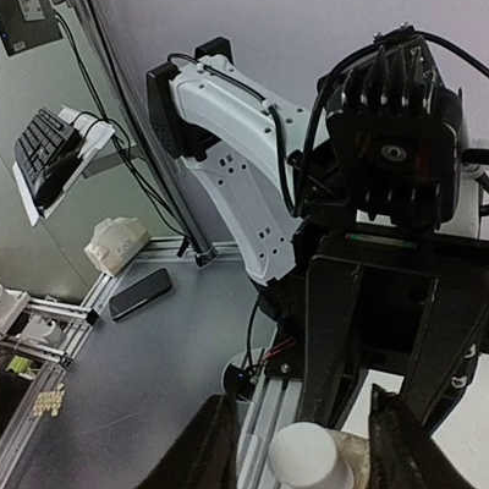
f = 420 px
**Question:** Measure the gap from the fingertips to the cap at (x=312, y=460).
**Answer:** 16mm

